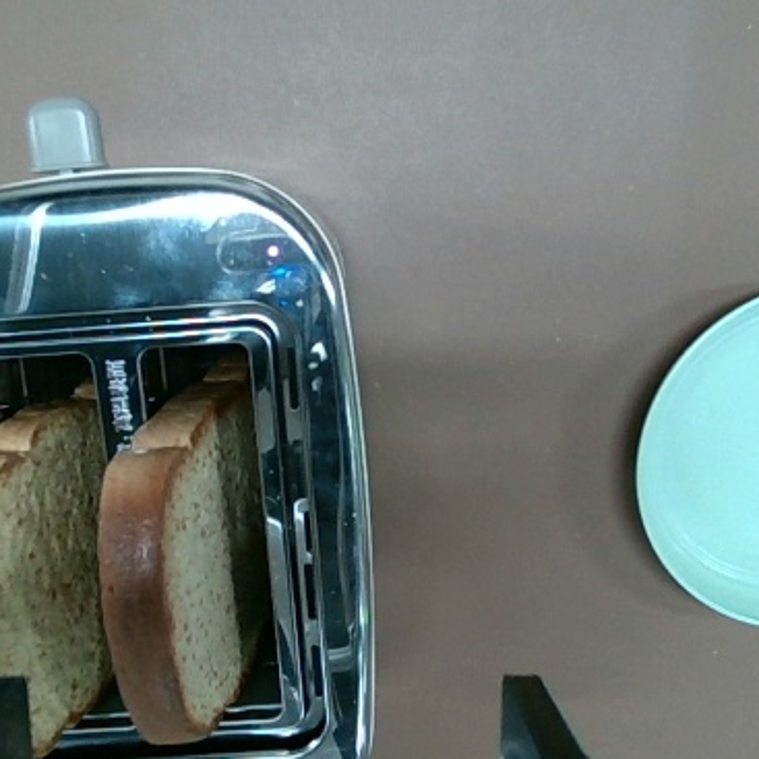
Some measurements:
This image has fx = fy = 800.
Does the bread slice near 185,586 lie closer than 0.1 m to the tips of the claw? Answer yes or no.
yes
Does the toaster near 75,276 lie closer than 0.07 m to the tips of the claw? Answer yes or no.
no
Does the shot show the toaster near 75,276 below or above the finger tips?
above
